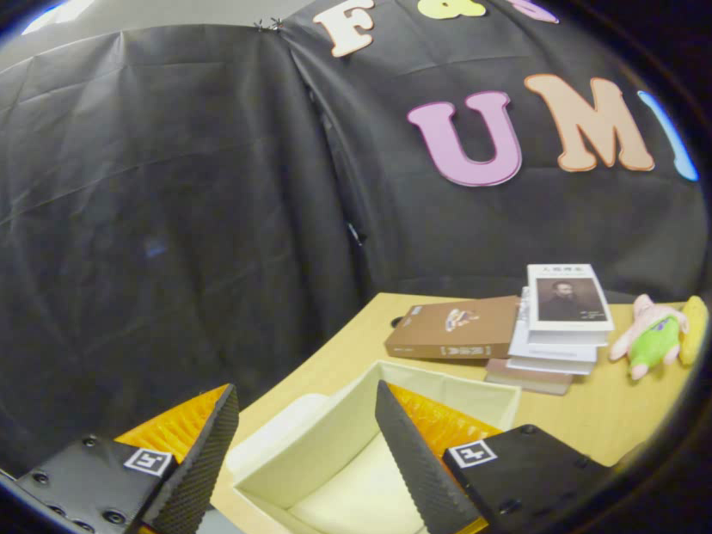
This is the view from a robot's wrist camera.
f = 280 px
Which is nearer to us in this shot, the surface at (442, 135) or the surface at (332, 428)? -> the surface at (332, 428)
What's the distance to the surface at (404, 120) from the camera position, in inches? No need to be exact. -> approx. 31 inches
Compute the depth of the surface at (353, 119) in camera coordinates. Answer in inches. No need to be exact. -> approx. 34 inches
